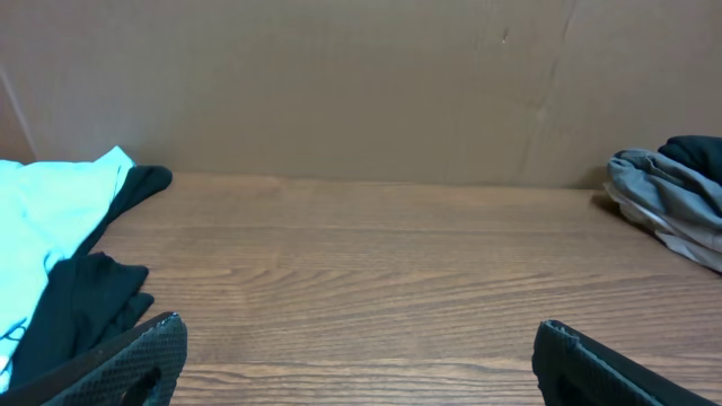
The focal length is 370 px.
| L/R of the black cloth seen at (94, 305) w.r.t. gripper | left |
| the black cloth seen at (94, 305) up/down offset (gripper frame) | down: 13.6 cm |
